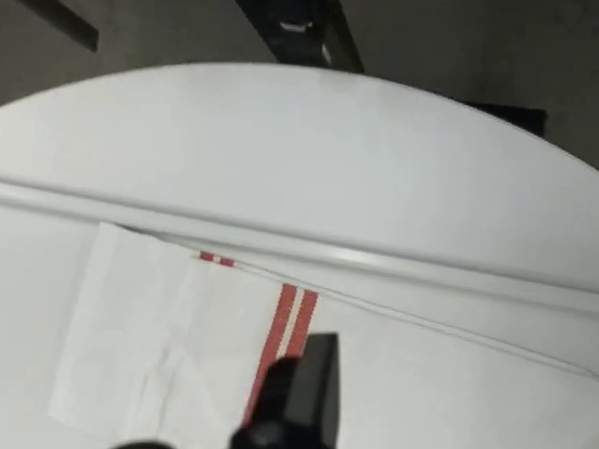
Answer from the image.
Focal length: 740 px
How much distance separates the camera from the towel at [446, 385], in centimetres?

46.7 cm.

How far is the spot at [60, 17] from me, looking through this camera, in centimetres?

56.5 cm.

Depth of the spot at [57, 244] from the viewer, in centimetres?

54.5 cm.

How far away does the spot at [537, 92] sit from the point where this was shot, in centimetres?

120.4 cm.

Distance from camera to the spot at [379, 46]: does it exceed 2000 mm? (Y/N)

N.

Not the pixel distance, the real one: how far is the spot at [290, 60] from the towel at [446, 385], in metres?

0.242 m.

